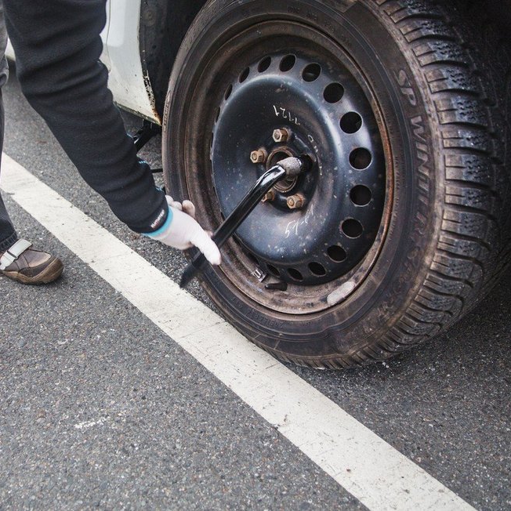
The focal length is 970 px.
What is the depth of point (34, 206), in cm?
207.1
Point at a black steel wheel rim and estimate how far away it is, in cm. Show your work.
Position in the image: (313, 128)
Endpoints: (270, 22), (315, 311)
Span in the image = √((315 - 270)² + (311 - 22)²) = 292 px
True span ≈ 42.7 cm
Depth = focal length × true span / span in the image = 970 × 42.7 / 292 = 141.8 cm
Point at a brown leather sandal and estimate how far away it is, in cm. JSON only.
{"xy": [14, 262], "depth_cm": 175.5}
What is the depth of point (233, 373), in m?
1.51
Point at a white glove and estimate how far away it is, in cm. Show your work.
Position in the image: (186, 231)
Endpoints: (166, 201), (221, 262)
Span in the image = √((221 - 166)² + (262 - 201)²) = 82 px
True span ≈ 12.0 cm
Depth = focal length × true span / span in the image = 970 × 12.0 / 82 = 142.0 cm
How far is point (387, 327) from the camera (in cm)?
133.0
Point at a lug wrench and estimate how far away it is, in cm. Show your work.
Position in the image: (245, 208)
Endpoints: (179, 285), (302, 155)
Span in the image = √((302 - 179)² + (285 - 155)²) = 179 px
True span ≈ 26.1 cm
Depth = focal length × true span / span in the image = 970 × 26.1 / 179 = 141.4 cm
